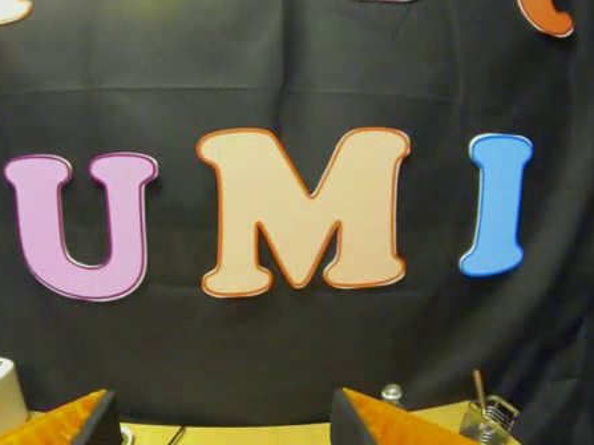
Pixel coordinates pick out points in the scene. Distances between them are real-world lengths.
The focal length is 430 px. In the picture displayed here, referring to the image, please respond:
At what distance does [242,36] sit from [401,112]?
0.318m

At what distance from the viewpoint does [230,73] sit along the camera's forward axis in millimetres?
664

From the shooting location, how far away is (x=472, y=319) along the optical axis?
0.798 metres

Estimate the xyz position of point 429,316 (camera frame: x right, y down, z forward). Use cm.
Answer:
(26.1, 20.5, 77.8)

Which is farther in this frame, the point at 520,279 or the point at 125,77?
the point at 520,279

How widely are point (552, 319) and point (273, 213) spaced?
2.255ft

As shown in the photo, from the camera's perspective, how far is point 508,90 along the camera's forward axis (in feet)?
2.409

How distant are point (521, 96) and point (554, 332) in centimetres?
58.4

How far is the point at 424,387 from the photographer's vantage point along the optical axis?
0.799 m

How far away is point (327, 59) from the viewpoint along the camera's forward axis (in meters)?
0.698

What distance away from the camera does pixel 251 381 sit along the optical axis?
0.718 meters

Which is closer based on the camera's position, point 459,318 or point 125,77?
point 125,77

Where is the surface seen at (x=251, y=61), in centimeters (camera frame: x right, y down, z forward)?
(-6.9, -30.8, 66.6)

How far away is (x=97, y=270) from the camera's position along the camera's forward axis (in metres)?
0.666

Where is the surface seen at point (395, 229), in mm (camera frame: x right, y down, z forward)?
(176, 14, 744)

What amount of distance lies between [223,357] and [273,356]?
0.087 meters

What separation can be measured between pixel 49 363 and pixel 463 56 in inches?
41.05

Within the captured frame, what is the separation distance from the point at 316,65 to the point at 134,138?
13.61 inches

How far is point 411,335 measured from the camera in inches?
30.57

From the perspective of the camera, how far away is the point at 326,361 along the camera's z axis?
74.1 cm
